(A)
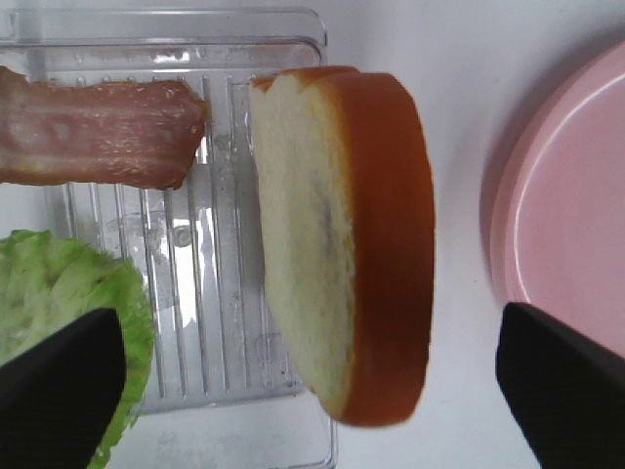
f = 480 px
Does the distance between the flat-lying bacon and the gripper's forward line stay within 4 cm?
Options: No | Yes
No
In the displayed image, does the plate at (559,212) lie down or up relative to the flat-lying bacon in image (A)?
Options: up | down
down
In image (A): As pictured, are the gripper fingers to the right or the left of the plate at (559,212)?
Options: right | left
left
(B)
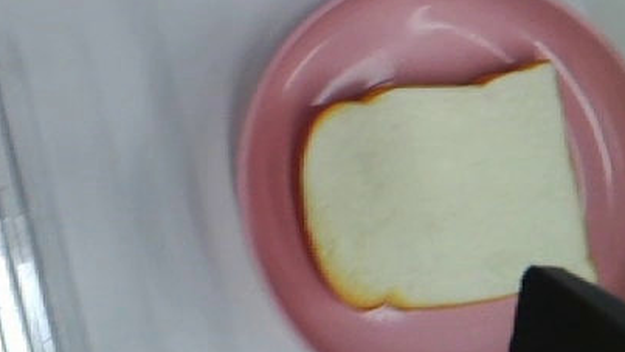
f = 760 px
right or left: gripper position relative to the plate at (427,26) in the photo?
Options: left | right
left
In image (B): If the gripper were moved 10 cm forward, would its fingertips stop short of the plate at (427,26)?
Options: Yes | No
Yes
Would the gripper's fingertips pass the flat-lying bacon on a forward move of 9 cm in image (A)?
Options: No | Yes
No
